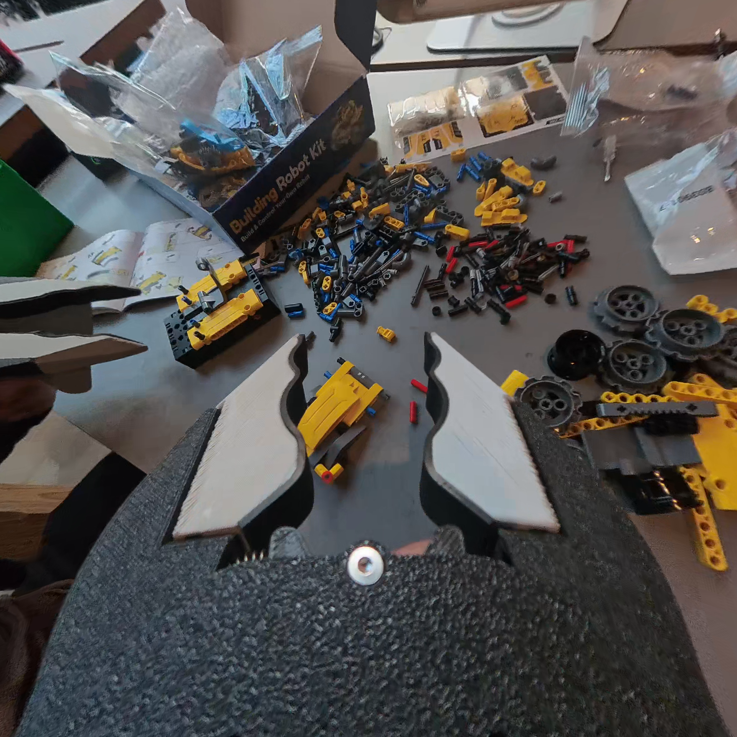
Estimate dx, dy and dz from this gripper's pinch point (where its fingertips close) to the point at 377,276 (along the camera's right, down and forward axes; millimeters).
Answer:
(9, -73, 139)

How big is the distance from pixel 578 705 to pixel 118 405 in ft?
1.29

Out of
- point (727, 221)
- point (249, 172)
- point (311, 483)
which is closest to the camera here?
point (311, 483)

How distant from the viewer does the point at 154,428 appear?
0.29 meters

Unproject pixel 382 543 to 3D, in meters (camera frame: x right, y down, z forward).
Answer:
(0.009, 0.118, 0.208)

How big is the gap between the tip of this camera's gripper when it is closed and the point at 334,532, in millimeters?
147

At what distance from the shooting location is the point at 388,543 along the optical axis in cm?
20.7

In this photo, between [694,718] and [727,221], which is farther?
[727,221]

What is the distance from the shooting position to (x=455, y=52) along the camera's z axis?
1.358 ft

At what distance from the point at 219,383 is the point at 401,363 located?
0.570 feet

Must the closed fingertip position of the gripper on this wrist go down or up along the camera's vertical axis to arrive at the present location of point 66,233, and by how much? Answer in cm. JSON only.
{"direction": "up", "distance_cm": 19.2}

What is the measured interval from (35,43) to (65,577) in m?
1.09

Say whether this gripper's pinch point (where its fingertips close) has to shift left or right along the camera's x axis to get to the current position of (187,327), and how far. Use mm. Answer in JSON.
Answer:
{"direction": "left", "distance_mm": 174}

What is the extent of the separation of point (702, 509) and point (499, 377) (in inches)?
5.01

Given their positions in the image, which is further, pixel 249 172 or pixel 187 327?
pixel 249 172

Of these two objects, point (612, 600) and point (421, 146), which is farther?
point (421, 146)

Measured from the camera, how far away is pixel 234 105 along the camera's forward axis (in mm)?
415

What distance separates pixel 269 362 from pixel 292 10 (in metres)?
0.51

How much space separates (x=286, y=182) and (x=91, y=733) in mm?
389

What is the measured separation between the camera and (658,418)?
183mm

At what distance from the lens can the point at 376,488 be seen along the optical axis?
223 mm

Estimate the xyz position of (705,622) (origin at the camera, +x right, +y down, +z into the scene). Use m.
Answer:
(0.172, 0.130, 0.158)

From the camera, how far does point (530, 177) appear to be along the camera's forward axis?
0.983 ft

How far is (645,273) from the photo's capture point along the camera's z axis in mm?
236

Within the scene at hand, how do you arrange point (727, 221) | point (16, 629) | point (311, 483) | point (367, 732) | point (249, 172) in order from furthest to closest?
point (249, 172)
point (16, 629)
point (727, 221)
point (311, 483)
point (367, 732)

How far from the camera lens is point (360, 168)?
36.7 centimetres

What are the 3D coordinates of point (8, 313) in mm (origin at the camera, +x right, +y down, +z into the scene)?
(-280, -43, 240)
